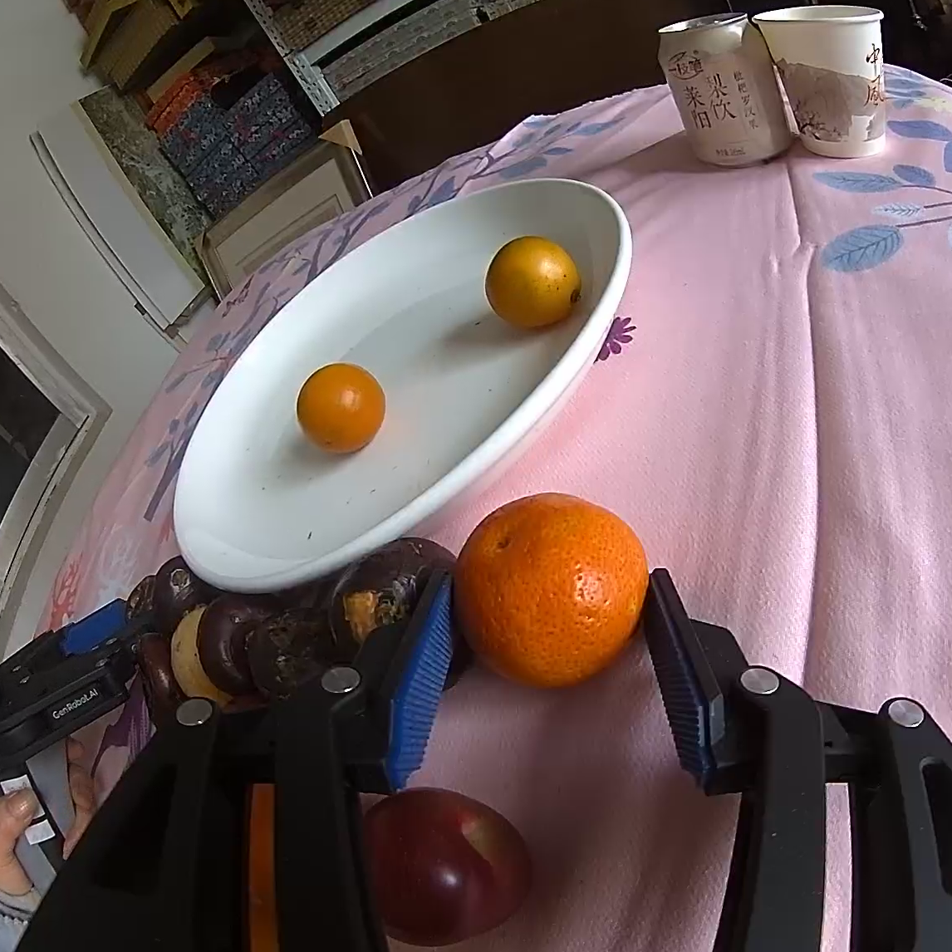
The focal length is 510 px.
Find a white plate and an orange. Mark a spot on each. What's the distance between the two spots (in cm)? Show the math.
White plate: at (269, 512), depth ≈ 20.9 cm
Orange: at (551, 572), depth ≈ 10.2 cm
Gap across the image ≈ 13.0 cm
Depth gap = 20.9 - 10.2 = 10.7 cm
Distance = sqrt(gap across the image^2 + depth gap^2) = sqrt(13.0^2 + 10.7^2) = 16.8 cm
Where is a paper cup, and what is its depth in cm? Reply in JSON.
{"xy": [832, 108], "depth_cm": 19.0}
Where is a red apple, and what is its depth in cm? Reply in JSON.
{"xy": [449, 865], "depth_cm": 7.3}
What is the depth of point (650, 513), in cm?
14.2
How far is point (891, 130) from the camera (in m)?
0.205
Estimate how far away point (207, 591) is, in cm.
17.0
